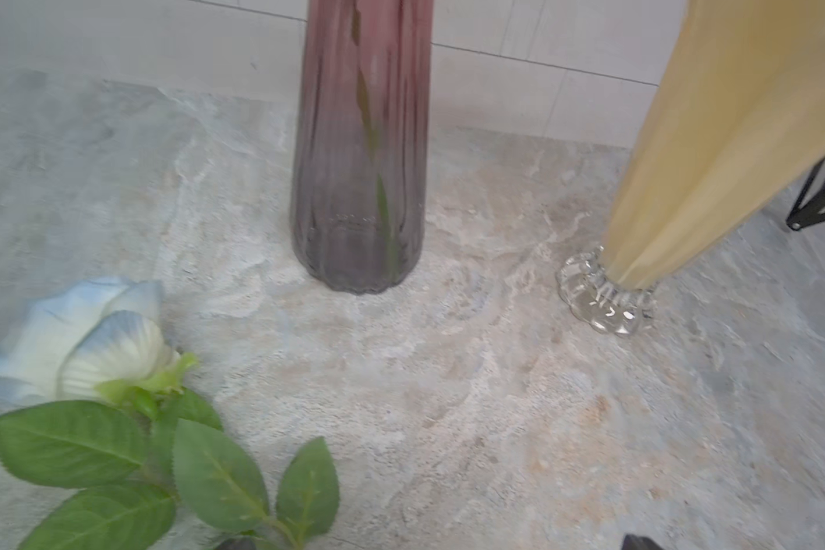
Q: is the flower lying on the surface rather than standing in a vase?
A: yes, it's lying on the stone-look surface.
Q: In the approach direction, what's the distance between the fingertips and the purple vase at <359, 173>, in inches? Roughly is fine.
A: 8
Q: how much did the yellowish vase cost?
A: i can't tell what it cost just from a photo.
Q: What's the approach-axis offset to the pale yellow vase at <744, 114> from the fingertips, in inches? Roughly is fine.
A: 6
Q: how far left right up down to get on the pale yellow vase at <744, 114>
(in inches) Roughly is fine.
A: 6 right, then 3 up
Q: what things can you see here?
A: there's a pinkish-purple vase with a stem in it, a tall yellowish vase with a clear scalloped foot, a pale blue and white flower with green leaves, and a bit of something black at the right edge.
